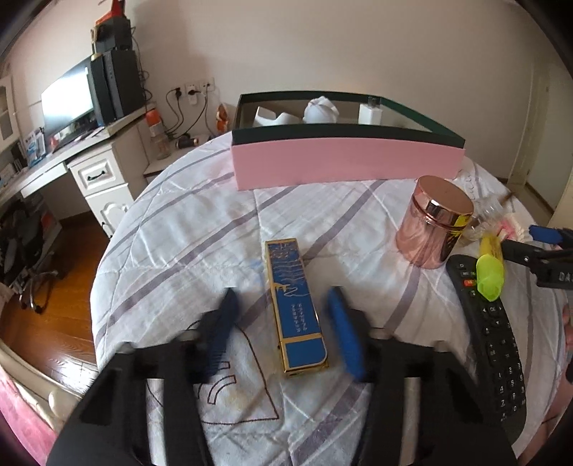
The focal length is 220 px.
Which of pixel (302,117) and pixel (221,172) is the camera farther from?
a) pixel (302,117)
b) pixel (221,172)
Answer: a)
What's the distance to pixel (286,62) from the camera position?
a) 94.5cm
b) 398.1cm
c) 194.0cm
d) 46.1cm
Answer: a)
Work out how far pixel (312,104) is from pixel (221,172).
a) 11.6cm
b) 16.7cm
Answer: b)
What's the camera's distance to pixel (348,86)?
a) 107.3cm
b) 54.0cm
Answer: a)
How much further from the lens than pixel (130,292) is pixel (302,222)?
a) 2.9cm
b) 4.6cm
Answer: b)
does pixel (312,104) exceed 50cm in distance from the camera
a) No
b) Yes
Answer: a)
